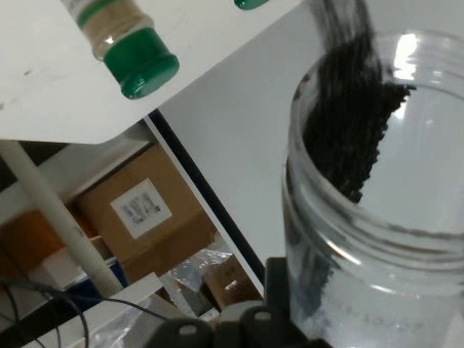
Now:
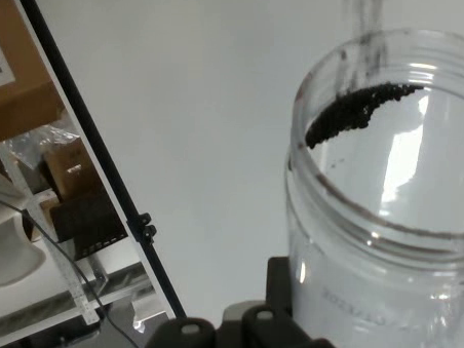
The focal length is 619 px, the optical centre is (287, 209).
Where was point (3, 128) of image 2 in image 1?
[167, 260]
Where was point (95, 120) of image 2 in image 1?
[244, 236]
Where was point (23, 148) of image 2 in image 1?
[185, 274]
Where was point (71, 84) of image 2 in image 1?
[220, 208]
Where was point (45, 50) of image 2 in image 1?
[195, 184]
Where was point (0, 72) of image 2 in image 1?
[159, 211]
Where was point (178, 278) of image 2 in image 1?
out of view
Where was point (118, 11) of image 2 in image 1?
[250, 137]
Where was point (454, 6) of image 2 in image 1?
out of view
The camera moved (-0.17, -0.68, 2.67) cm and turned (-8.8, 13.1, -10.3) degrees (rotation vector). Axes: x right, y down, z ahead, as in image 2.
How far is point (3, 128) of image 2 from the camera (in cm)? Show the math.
In image 1: (167, 260)
Lens distortion: small
Corrected for the turn = (167, 260) rotated by (8.8, -13.1, 10.3) degrees = (12, 128)
Shift in x = 12 - 3 = 9 px, too small to triangulate
Estimated depth ≈ 118.0 cm
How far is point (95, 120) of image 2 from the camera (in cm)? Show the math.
In image 1: (244, 236)
Lens distortion: small
Corrected for the turn = (244, 236) rotated by (8.8, -13.1, 10.3) degrees = (101, 118)
Shift in x = 101 - 95 = 6 px, too small to triangulate
Estimated depth ≈ 102.6 cm
